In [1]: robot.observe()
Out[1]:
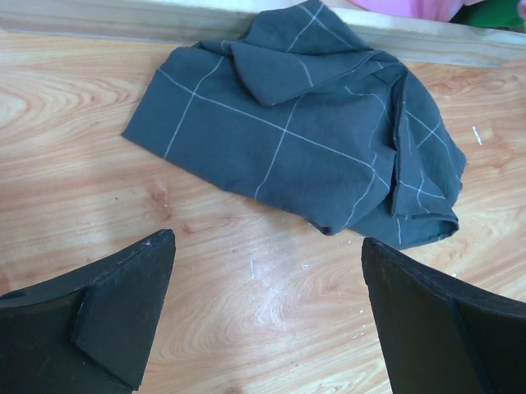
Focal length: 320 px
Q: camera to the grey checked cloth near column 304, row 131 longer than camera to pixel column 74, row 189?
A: yep
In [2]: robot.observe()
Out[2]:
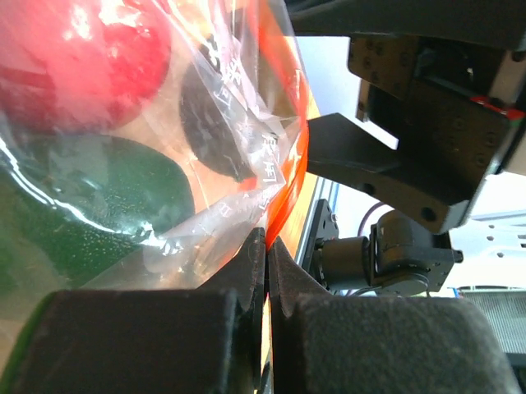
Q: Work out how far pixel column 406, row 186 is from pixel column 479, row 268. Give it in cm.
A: About 21.3 cm.
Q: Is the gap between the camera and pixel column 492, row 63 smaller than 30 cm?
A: yep
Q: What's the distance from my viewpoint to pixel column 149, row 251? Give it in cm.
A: 13.8 cm.
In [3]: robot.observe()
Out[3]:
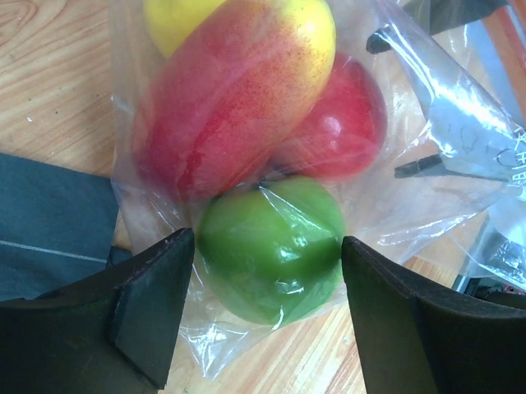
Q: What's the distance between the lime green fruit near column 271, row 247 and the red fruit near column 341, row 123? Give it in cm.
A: Somewhere around 6.1 cm.
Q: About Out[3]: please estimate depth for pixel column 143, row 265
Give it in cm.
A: Close to 9.9 cm.
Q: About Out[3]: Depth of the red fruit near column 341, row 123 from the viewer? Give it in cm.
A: 13.8 cm or so.
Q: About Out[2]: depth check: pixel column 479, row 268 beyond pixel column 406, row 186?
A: yep
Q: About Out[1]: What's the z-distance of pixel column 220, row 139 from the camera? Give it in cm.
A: Looks like 27.7 cm.
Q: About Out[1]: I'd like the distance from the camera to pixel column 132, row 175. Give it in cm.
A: 25.9 cm.
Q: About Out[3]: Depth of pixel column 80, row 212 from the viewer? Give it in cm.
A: It's roughly 15.9 cm from the lens.
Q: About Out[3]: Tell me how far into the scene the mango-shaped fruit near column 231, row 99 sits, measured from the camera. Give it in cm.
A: Its depth is about 11.7 cm.
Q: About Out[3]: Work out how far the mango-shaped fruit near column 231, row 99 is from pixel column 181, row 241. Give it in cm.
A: Roughly 6.0 cm.
